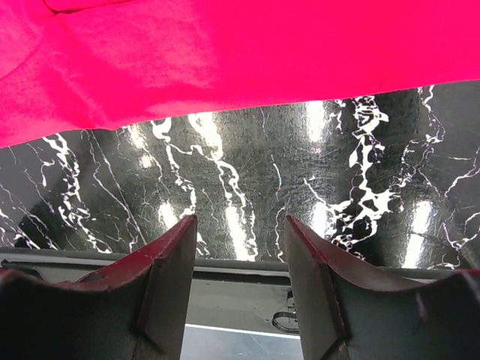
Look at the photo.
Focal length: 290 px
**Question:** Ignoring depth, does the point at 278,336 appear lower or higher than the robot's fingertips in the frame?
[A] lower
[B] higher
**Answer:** A

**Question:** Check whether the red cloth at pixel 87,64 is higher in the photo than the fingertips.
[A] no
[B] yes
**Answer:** B

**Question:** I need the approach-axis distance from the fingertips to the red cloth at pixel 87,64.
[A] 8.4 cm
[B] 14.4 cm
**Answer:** B

